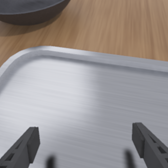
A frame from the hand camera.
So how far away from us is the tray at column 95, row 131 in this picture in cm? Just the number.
14.0
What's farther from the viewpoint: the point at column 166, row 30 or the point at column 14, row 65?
point at column 166, row 30
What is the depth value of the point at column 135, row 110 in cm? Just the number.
14.9
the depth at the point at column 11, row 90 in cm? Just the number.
17.3
